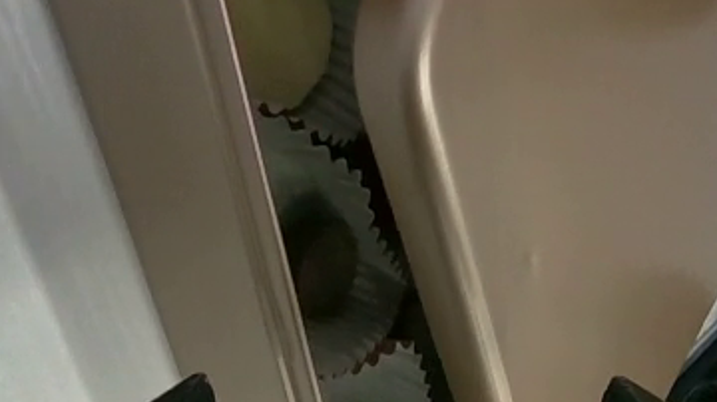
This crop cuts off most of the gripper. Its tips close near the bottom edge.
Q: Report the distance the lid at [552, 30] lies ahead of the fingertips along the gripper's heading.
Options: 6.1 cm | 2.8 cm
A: 6.1 cm
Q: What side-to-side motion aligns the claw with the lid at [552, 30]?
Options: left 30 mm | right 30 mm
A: right 30 mm
